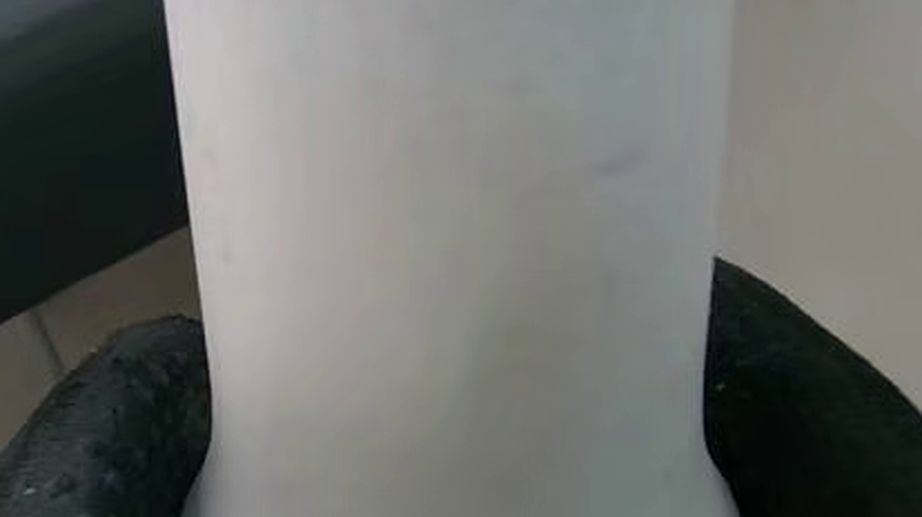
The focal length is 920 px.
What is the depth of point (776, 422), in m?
0.070
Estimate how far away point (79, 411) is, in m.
0.072
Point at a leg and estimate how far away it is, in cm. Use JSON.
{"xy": [455, 244], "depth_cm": 5.6}
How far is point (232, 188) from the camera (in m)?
0.061
